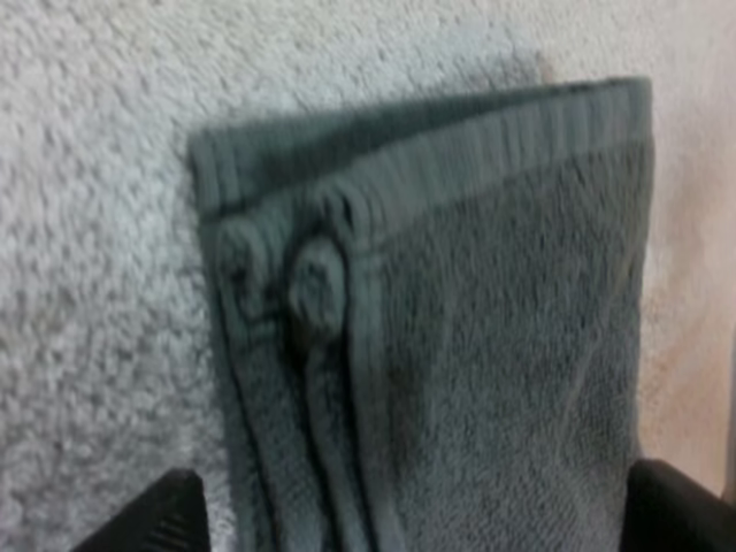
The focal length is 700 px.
Camera distance of pixel column 21, row 60, in meters?

0.090 metres.

What's the 3D distance pixel column 21, row 60 to pixel column 543, row 177, in meters?

0.140 metres.

Measure how much further back pixel column 522, row 17 is relative to pixel column 326, row 457. Give it in meters.

0.054 metres.

What's the depth to pixel column 192, row 177, in meters?

0.113 metres.

Measure the straight-line distance from pixel column 522, row 17 to pixel column 240, row 82. Give it in meters.

0.106 metres.

how far is it pixel column 326, row 457 to pixel column 690, row 428
Give it in meters.

0.340 metres.

Along the viewing direction, how far away is pixel column 690, row 428, in meters?

0.417 metres.

